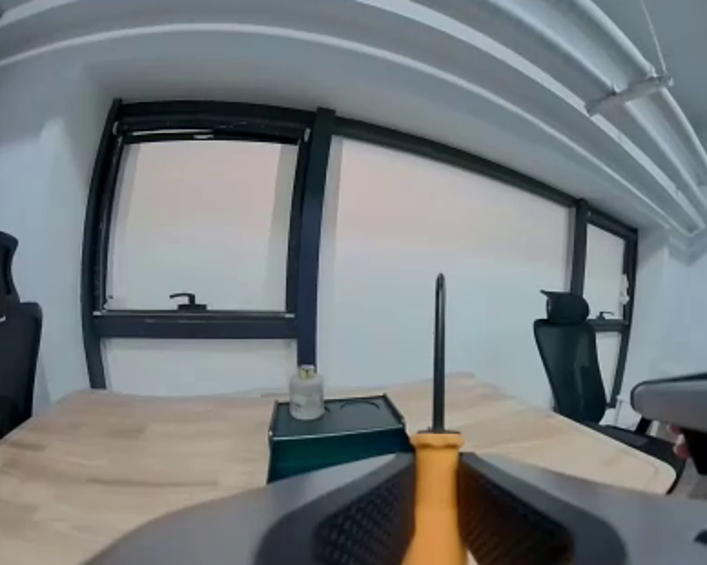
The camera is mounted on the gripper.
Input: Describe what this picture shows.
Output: A gripper holds a tool with an orange handle and a dark shaft in front of a table with a small bottle on a dark green box, with black office chairs and black-framed windows behind.
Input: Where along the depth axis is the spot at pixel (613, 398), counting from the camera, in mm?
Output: 1621 mm.
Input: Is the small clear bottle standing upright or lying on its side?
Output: Standing upright
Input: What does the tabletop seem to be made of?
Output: Light wood
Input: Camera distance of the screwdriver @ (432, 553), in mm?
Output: 76 mm.
